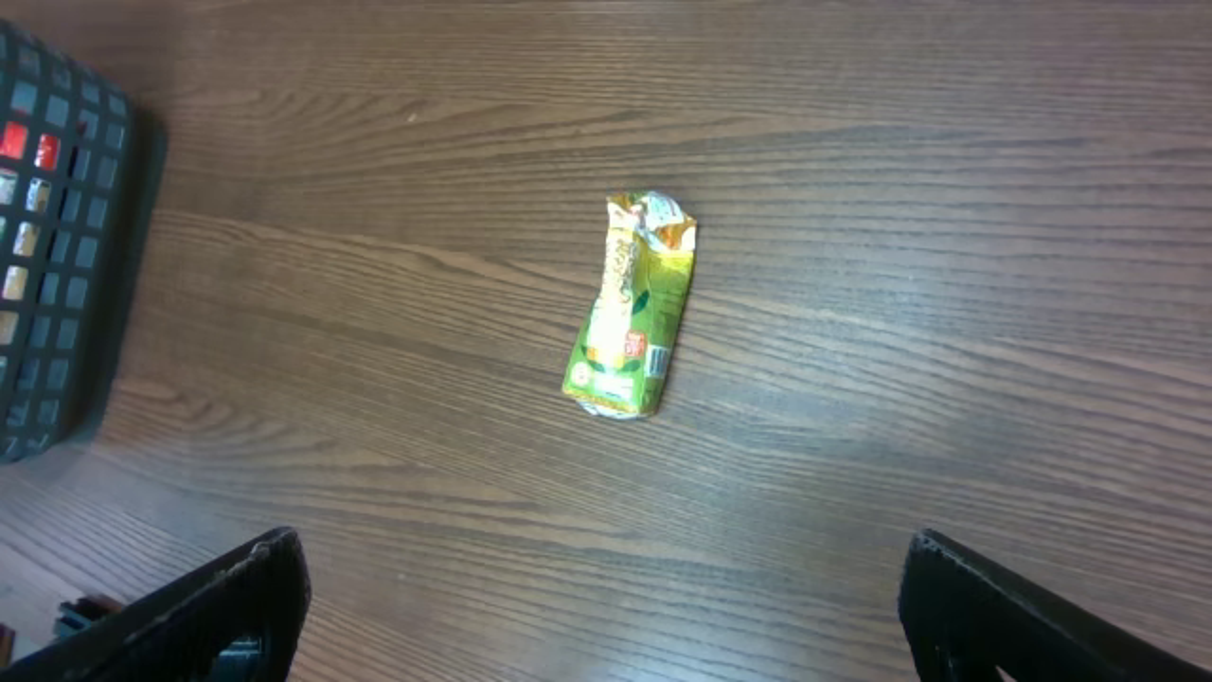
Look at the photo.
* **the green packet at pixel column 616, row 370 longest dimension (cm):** 14.1
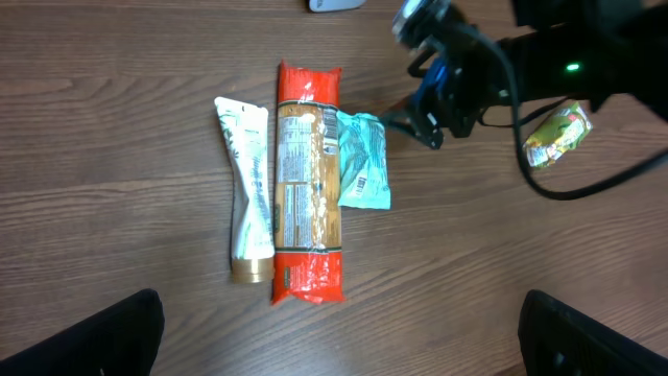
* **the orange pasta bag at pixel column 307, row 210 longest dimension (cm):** 28.3
